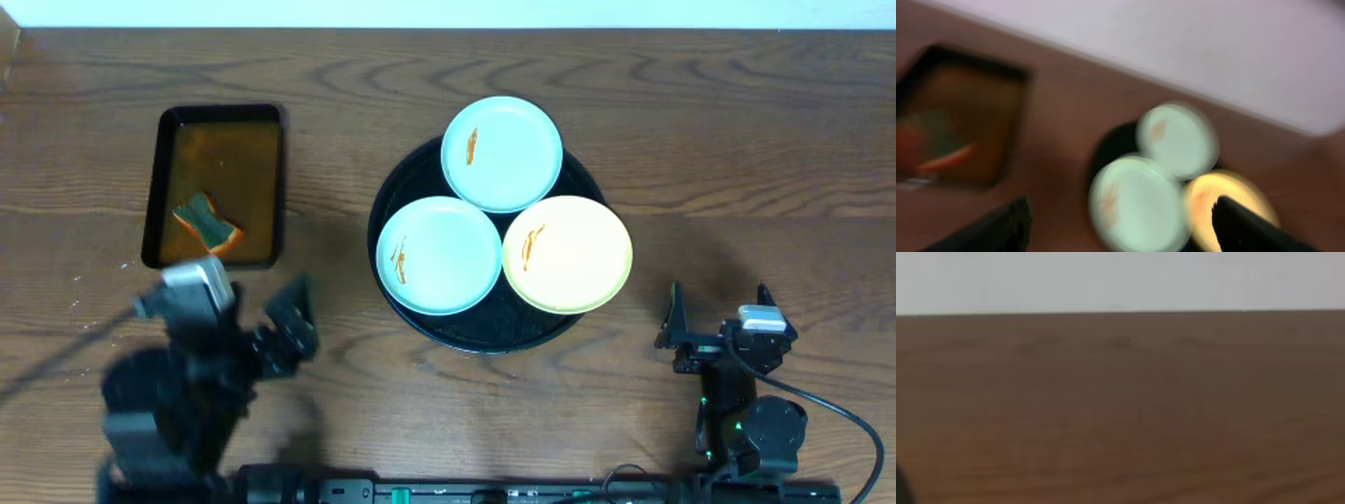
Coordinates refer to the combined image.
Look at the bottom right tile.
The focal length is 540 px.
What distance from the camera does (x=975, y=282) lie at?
0.589 metres

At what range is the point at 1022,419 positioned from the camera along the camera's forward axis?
1.494 ft

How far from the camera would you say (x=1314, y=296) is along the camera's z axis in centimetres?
67.9

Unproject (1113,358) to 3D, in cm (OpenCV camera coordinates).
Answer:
(-0.8, -2.1, 57.0)

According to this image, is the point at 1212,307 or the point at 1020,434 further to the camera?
the point at 1212,307

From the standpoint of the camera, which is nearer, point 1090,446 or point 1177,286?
point 1090,446

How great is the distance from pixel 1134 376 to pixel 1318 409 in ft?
0.562

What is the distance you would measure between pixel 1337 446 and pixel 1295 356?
166 millimetres

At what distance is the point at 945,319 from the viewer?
0.603 metres

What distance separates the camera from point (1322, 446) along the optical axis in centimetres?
45.0

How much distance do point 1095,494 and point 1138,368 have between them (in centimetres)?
20.0

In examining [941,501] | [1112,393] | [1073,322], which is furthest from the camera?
[1073,322]

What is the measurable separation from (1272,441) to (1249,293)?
0.848 ft

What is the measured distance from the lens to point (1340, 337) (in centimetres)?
64.9

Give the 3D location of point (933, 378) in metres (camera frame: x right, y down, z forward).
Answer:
(-0.182, 0.000, 0.513)

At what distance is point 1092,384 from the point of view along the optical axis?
0.516 meters

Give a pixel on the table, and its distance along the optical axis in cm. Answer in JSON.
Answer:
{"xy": [1044, 433], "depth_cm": 44.2}

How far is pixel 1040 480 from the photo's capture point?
15.26 inches
